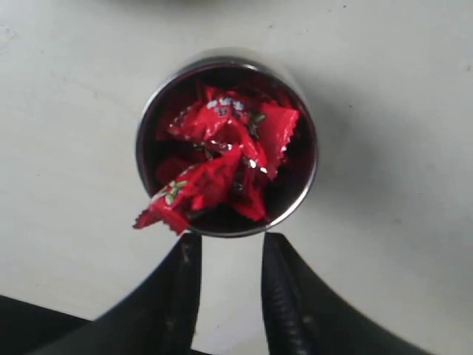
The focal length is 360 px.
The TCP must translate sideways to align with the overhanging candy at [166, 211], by 22 mm to the left.
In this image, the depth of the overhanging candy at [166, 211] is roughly 118 mm.
